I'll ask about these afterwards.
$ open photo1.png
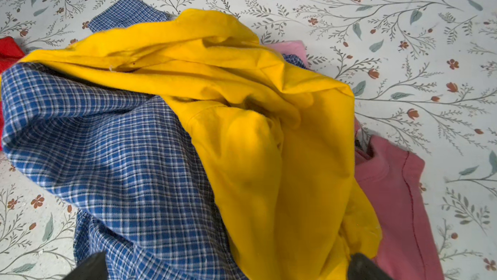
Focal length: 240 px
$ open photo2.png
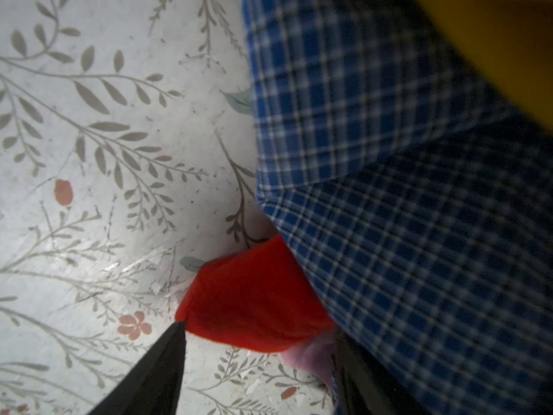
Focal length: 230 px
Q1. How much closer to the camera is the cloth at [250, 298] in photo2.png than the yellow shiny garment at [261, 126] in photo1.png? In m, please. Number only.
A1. 0.066

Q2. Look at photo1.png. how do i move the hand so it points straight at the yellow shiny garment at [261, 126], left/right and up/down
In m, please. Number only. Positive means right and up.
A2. (0.023, 0.017)

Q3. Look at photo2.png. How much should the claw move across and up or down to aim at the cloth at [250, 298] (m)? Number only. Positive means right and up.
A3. (-0.003, 0.015)

